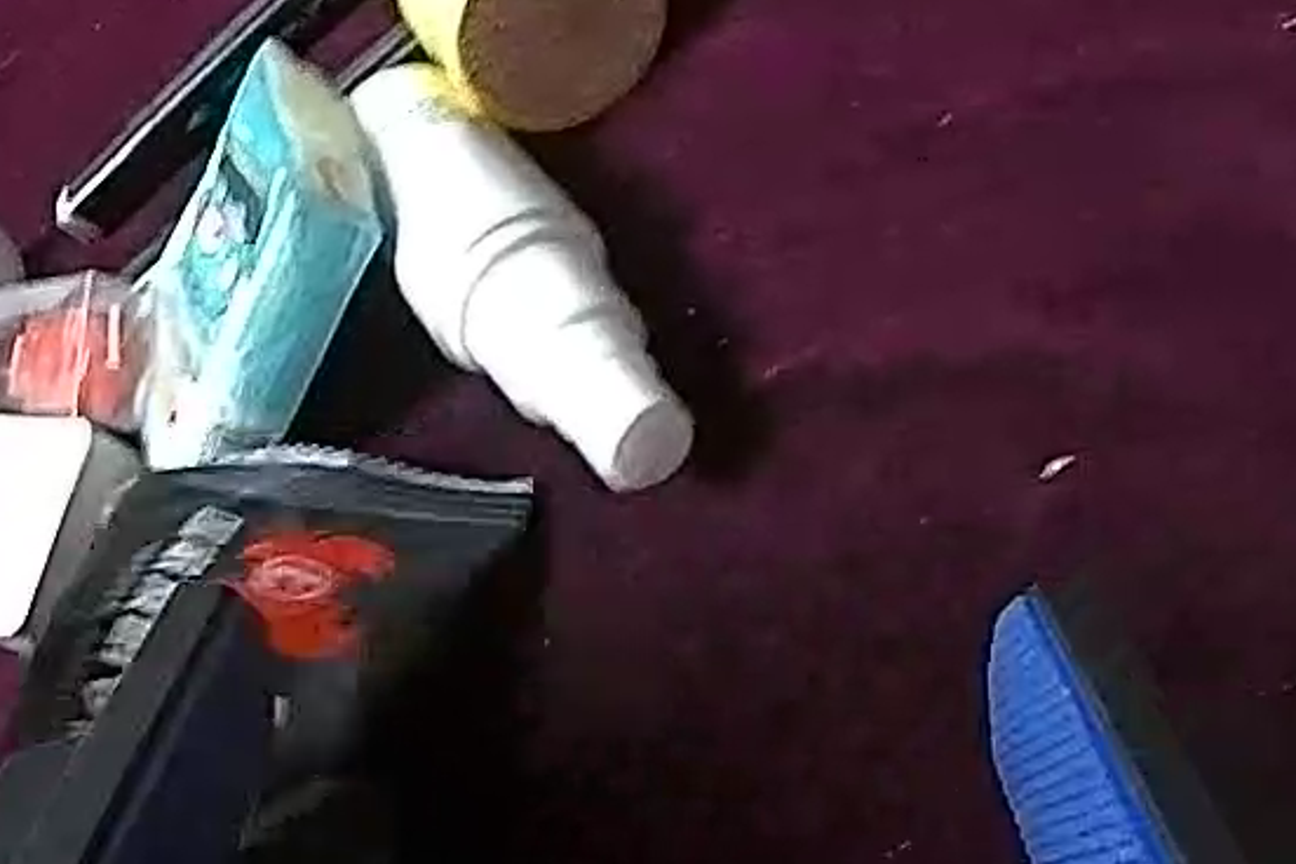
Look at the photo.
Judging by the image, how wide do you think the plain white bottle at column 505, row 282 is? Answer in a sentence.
The plain white bottle at column 505, row 282 has a width of 2.9 cm.

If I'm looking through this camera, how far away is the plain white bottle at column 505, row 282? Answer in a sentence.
The plain white bottle at column 505, row 282 sits 21.2 cm from the camera.

